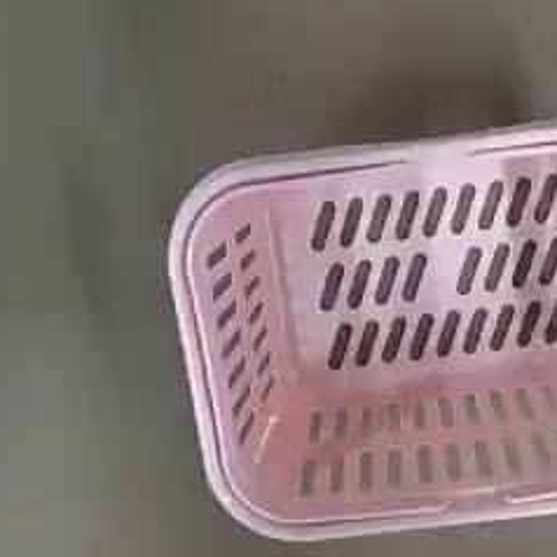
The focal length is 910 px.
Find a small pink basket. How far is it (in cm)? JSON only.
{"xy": [478, 328], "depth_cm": 61.1}
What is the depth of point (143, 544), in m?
0.65
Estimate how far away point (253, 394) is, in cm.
53.1
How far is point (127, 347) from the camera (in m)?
0.61
